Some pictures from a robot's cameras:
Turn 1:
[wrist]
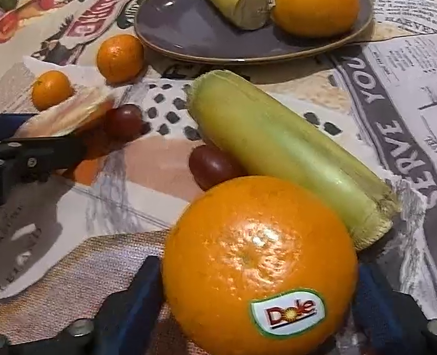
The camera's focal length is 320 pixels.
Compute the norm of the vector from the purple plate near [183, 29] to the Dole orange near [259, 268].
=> The distance is about 21.2 cm.
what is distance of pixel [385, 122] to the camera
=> It's about 16.8 cm away.
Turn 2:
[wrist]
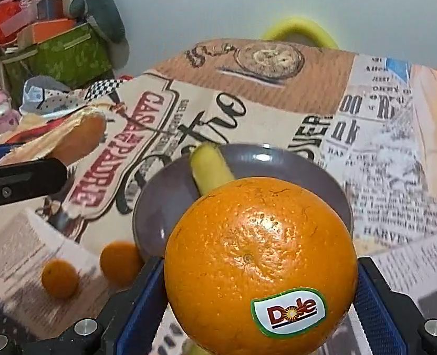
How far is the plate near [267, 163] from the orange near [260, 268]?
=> Looks like 25.7 cm.
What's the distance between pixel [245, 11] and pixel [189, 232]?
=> About 136.1 cm.
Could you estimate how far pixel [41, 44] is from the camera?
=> Maybe 121.1 cm.
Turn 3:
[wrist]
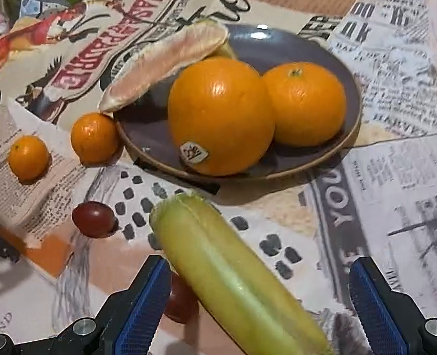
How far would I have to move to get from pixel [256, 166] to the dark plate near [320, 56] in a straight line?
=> It comes to 14.4 cm.
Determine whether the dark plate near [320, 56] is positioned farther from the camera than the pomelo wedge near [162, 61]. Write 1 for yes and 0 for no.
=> 1
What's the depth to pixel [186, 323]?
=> The camera is 15.1 cm from pixel [186, 323].
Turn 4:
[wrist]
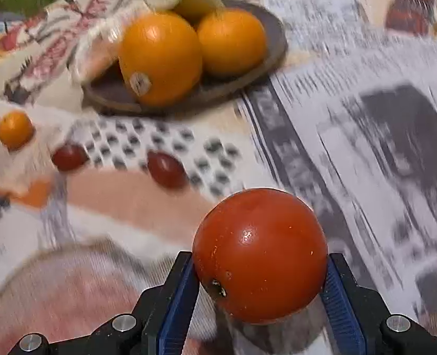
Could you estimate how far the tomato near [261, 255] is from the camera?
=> The depth is 9.3 cm.
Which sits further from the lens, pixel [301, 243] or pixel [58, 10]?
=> Pixel [58, 10] is the farther one.
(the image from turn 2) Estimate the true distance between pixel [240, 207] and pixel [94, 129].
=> Best guess: 9.0 cm.
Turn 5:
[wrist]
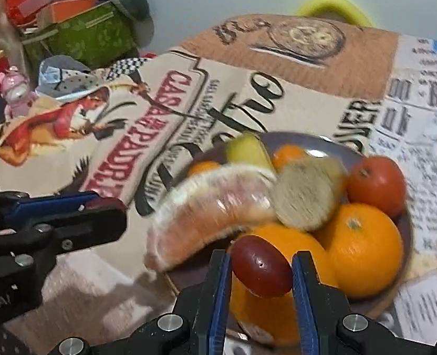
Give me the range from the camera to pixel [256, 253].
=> It's about 12.1 cm away.
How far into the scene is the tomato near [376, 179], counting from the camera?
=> The camera is 20.8 cm from the tomato near [376, 179].
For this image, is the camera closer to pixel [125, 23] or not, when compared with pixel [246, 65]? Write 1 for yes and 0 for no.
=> 0
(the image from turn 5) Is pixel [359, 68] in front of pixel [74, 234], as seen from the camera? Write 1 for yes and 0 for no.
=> 0
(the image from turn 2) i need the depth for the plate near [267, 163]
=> Somewhere near 33.6 cm.
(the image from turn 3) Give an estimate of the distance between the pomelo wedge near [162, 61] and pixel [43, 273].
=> approx 16.0 cm
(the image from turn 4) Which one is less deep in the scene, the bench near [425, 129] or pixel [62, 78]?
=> The bench near [425, 129] is closer to the camera.
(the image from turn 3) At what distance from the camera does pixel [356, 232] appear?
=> About 17.9 cm from the camera.
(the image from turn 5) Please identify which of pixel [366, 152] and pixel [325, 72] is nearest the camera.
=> Pixel [366, 152], it seems.
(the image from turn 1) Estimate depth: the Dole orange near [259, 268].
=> 8.6 cm from the camera.
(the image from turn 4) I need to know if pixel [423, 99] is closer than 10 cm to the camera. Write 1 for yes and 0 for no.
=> 0
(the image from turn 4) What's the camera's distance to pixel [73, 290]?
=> 16.1 cm, roughly.
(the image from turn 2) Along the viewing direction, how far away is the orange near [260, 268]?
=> Roughly 8.6 cm from the viewpoint.
